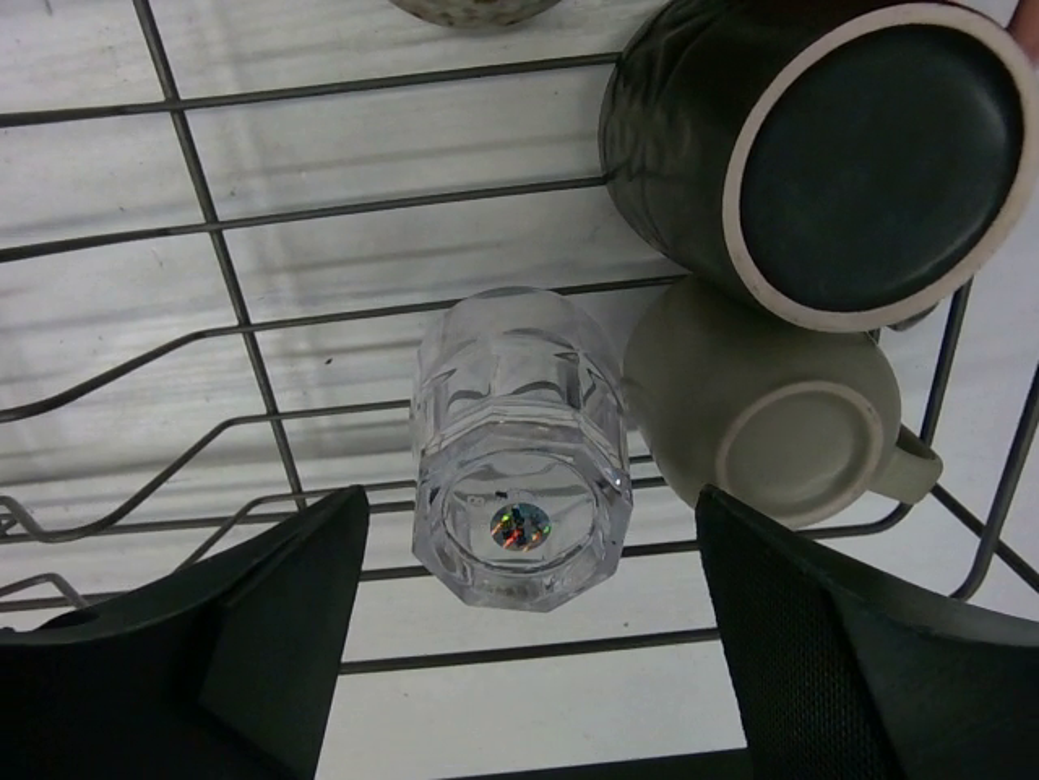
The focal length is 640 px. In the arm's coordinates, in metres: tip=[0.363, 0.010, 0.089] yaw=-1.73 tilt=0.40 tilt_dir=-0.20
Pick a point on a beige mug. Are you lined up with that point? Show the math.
Beige mug: at (758, 407)
Going straight down, the gripper lands at: (526, 476)
Error right in the image ~ 0.052 m
Error up in the image ~ 0.017 m
Image right, in the arm's axes = (cos(yaw), sin(yaw)) = (cos(-1.73), sin(-1.73)) = (-0.159, -0.987)
Image up, in the arm's axes = (-sin(yaw), cos(yaw)) = (0.987, -0.159)
Move = error right * image right + error up * image up = 0.052 * (-0.159, -0.987) + 0.017 * (0.987, -0.159) = (0.009, -0.054) m
Goal = tip + move = (0.363, 0.010) + (0.009, -0.054) = (0.372, -0.044) m
Distance to move = sqrt(0.009**2 + (-0.054)**2) = 0.055 m
Lined up (within 0.02 m)? 0.055 >= 0.02, so no
